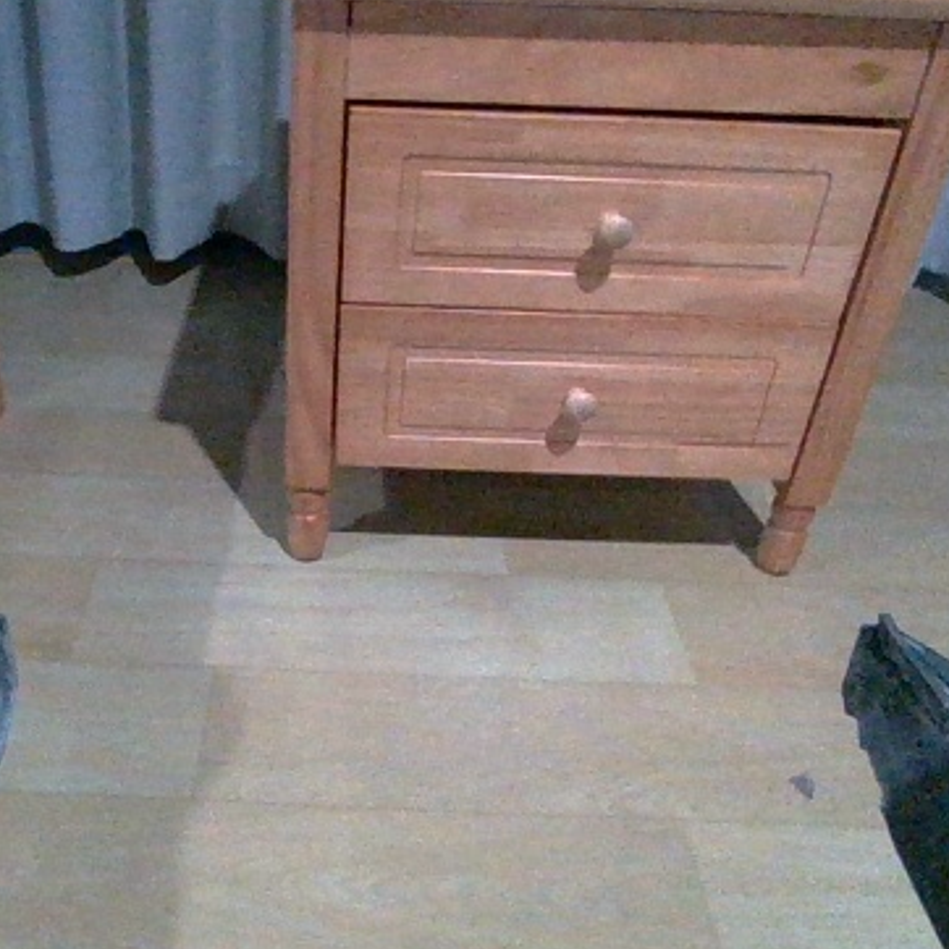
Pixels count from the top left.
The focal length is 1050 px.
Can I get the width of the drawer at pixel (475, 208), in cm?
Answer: 13 cm.
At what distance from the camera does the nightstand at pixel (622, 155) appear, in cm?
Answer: 69 cm.
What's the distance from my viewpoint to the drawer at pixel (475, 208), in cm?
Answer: 71 cm.
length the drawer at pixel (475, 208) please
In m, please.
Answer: 0.36 m.
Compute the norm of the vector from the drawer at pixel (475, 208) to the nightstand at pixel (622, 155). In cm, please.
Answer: 10 cm.
